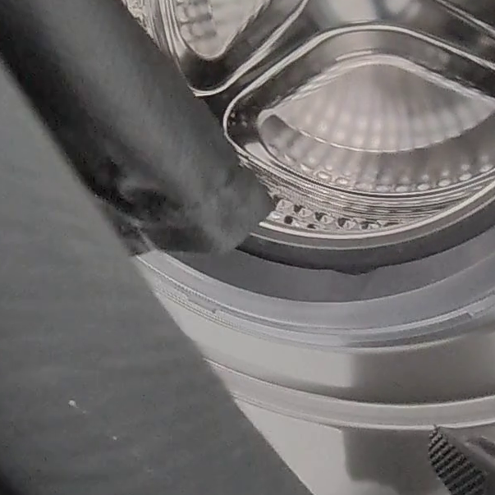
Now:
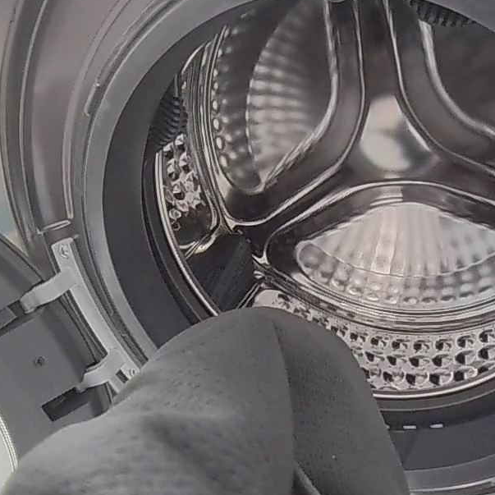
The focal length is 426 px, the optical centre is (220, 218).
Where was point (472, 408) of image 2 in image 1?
[441, 239]
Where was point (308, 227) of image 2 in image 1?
[269, 93]
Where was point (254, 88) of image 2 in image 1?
out of view
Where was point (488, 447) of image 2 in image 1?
[461, 266]
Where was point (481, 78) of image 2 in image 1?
out of view
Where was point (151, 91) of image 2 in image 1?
out of view
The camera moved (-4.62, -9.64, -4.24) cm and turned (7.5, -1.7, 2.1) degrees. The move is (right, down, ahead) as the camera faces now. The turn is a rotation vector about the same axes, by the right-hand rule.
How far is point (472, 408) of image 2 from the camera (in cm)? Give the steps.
In image 1: (441, 239)
Lens distortion: too large to triangulate
Depth ≈ 25.1 cm
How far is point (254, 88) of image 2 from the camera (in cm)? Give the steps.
In image 1: out of view, so can't triangulate
Depth ≈ 50.4 cm
